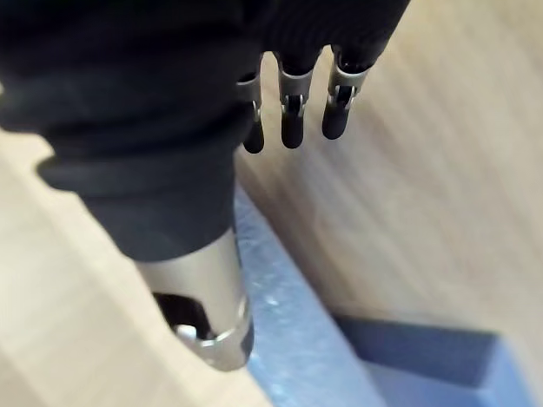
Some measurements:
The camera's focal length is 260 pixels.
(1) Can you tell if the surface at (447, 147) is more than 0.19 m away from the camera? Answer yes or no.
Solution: no
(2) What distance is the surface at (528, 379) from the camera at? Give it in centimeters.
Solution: 15.5 cm
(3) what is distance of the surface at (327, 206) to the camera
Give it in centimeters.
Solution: 18.5 cm
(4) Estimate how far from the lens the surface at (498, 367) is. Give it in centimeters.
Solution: 13.6 cm
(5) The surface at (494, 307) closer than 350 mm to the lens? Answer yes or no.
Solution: yes
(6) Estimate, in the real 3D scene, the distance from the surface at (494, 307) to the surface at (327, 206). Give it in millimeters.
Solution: 117 mm
